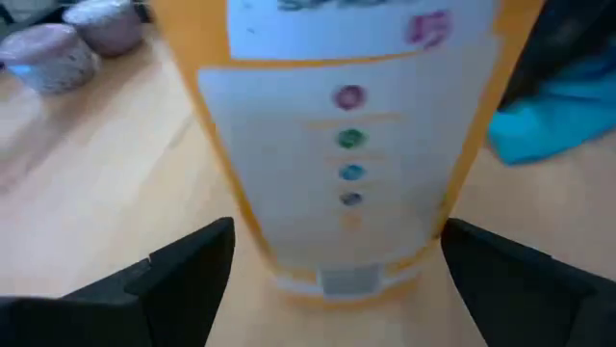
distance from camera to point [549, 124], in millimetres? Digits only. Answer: 185
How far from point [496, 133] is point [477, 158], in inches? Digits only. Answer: 0.8
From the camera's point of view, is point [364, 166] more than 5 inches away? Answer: No.
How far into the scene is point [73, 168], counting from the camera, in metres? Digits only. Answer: 0.215
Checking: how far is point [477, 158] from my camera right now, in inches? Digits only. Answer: 7.3
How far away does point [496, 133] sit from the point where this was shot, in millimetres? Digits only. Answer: 190
